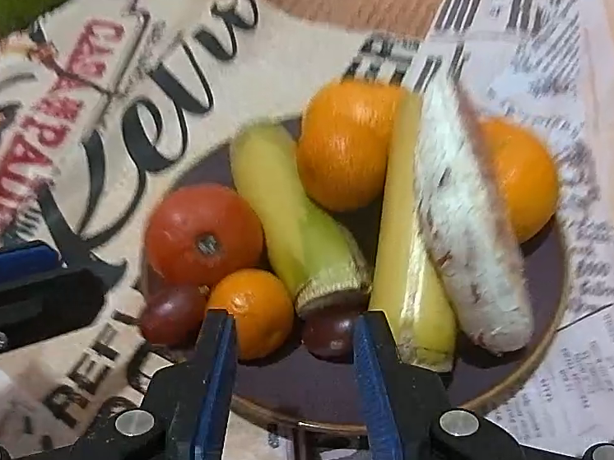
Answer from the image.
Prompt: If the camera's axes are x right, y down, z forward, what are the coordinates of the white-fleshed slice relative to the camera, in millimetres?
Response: (55, 12, 147)

